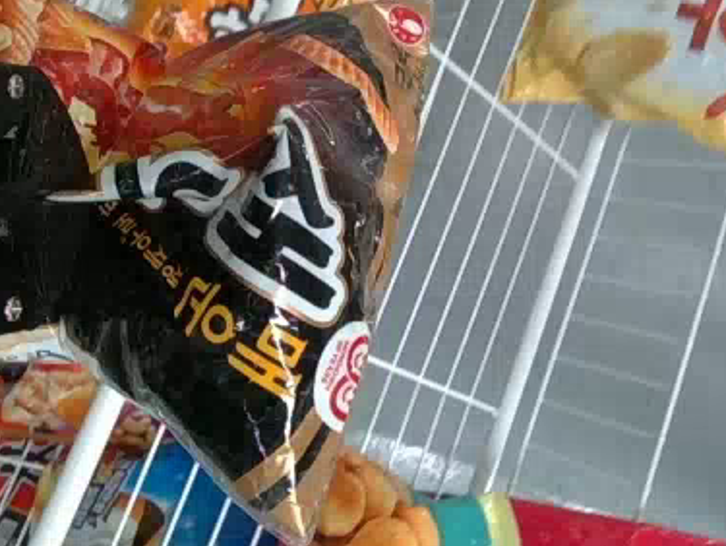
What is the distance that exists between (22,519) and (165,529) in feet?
0.688

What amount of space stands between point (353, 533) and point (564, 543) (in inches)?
3.92

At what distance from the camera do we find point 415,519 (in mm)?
374

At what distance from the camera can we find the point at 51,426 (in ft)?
1.760

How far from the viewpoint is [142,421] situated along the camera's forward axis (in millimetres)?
568

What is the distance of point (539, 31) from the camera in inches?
16.86

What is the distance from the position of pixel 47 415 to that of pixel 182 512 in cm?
11.7

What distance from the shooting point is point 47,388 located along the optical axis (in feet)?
1.698

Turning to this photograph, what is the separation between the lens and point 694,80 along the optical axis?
1.243 feet

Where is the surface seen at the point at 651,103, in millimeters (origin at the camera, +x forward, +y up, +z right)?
(394, 89, 151)

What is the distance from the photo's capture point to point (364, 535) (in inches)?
14.65

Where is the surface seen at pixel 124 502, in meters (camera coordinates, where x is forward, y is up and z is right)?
(0.526, -0.153, -0.160)

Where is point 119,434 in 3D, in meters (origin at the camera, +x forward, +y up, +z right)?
(0.568, -0.117, -0.178)

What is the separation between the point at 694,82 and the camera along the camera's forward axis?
0.379 m

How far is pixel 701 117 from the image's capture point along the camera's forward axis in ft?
1.264
